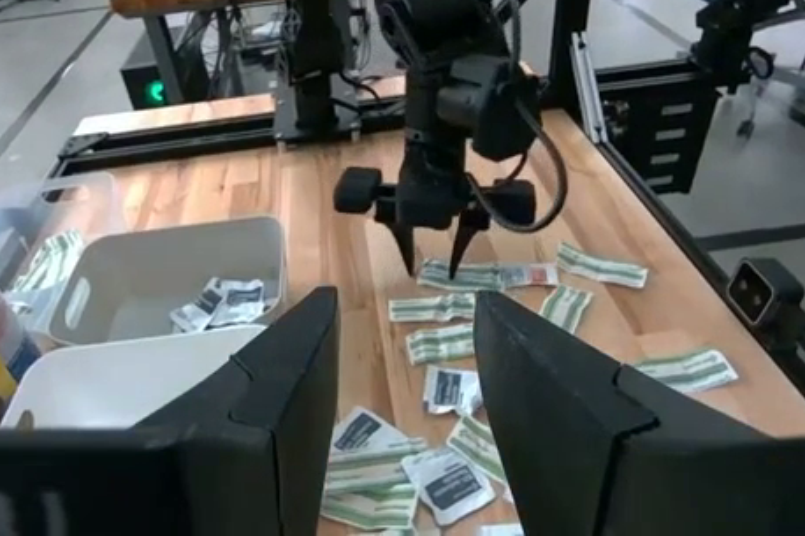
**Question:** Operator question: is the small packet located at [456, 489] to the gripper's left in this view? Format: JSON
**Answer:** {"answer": false}

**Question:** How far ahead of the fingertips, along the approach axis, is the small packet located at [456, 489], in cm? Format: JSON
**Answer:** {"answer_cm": 21.6}

